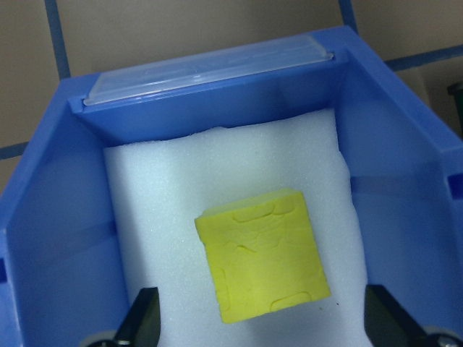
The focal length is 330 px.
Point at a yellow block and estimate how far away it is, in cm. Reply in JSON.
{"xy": [264, 264], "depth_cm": 18.0}
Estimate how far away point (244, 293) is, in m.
0.180
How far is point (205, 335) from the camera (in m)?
0.241
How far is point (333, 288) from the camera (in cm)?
24.1
